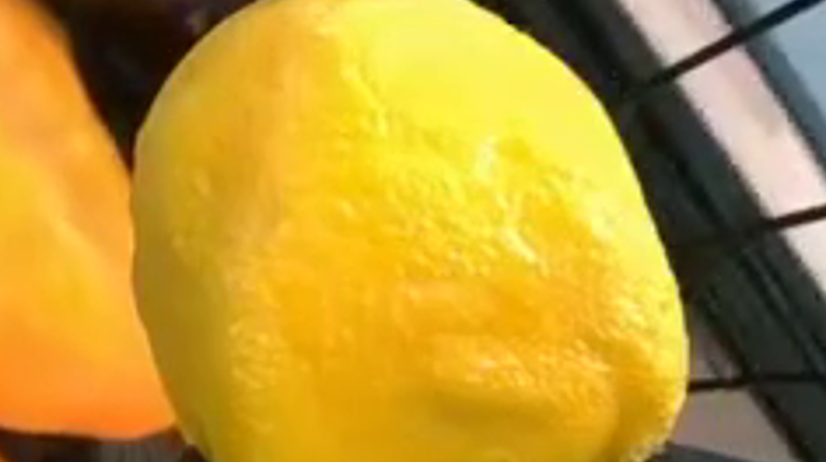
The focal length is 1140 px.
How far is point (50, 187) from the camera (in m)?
0.193
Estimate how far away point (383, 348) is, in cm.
8.4
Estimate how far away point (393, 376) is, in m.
0.084
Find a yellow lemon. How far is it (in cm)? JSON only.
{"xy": [411, 327], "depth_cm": 8.4}
